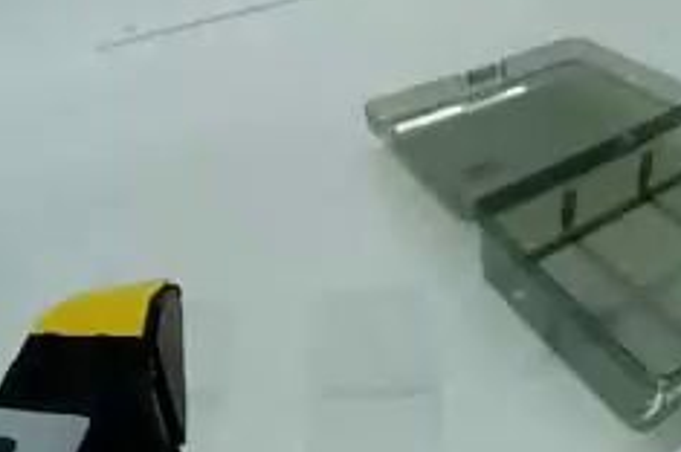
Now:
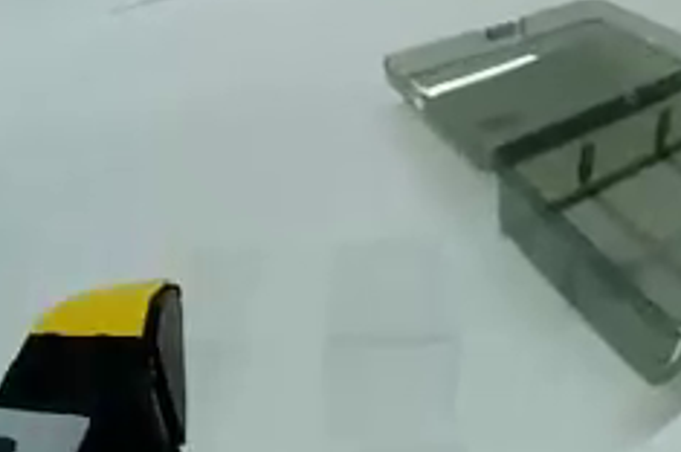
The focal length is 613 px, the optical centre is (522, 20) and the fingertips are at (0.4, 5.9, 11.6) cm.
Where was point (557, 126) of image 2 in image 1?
[538, 174]
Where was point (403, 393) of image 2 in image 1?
[389, 444]
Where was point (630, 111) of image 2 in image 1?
[612, 156]
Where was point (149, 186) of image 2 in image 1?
[134, 227]
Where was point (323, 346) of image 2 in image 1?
[309, 395]
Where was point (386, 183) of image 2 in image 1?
[368, 231]
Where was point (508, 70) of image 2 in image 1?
[489, 114]
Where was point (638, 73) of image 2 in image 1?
[619, 117]
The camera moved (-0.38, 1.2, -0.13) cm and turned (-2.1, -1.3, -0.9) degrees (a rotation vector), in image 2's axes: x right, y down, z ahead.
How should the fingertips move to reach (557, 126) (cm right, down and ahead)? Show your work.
Match in image 1: (538, 174)
Lens distortion: too large to triangulate
Depth ≈ 27.3 cm
Right of the camera = (x - centre x) · depth / focal length = (557 - 522) · 27.3 / 613 = 1.6 cm
Down from the camera = (y - centre y) · depth / focal length = (126 - 20) · 27.3 / 613 = 4.7 cm
Offset = (right, down, depth) - fingertips = (1.6, 4.7, 27.3) - (0.4, 5.9, 11.6) = (1.2, -1.2, 15.7) cm
Would the fingertips close on that exact spot? no
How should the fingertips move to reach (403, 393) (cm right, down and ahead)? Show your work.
Match in image 1: (389, 444)
Lens distortion: too large to triangulate
Depth ≈ 19.1 cm
Right of the camera ≈ -4.3 cm
Down from the camera ≈ 13.7 cm
Offset = (right, down, depth) - fingertips = (-4.3, 13.7, 19.1) - (0.4, 5.9, 11.6) = (-4.7, 7.8, 7.5) cm
Would the fingertips close on that exact spot? no
